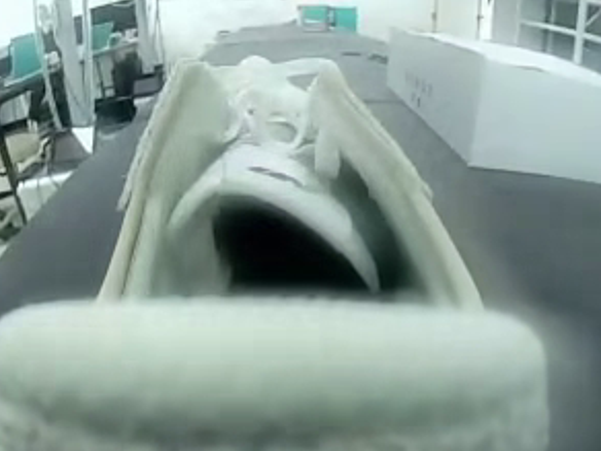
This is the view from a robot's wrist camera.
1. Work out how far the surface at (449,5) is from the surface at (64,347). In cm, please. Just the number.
492.8
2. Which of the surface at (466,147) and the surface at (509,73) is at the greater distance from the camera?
surface at (466,147)
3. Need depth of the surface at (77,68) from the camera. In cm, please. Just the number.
184.3
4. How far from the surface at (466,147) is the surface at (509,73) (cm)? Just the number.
8.1
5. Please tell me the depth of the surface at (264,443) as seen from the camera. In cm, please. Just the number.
3.9
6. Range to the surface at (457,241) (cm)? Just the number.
24.8
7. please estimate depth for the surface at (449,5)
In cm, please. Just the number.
403.0
